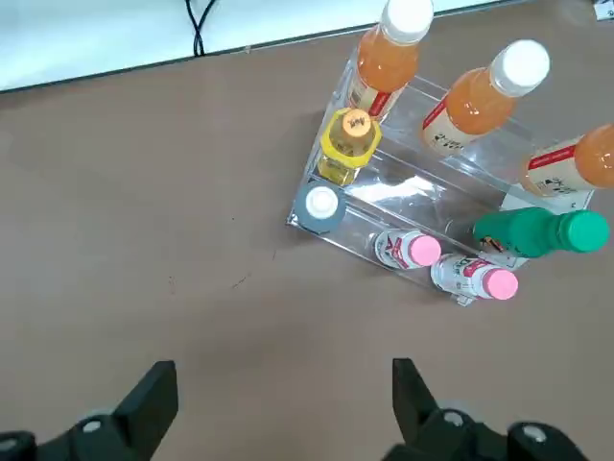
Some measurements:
Determine whether point column 282, row 332 is located at a distance greater than 100 cm from the camera. Return a boolean. Answer: false
Range to point column 296, row 89, in cm? Number only. Answer: 67.7
Point column 444, row 357 from point column 69, row 285, distance, in cm? Number only. Answer: 69.1
Camera-to-point column 69, row 285 range, in cm? Number only. Answer: 67.0
Where along the depth axis is point column 445, row 416, counting from the camera, in cm? Number only. Answer: 9.8
What depth does the camera see point column 163, row 375 at, in cm? Number only. Answer: 12.8
depth from camera for point column 444, row 357
(Unit: cm) Number only. Answer: 66.5
depth from camera for point column 94, row 397
(Unit: cm) Number only. Answer: 66.6
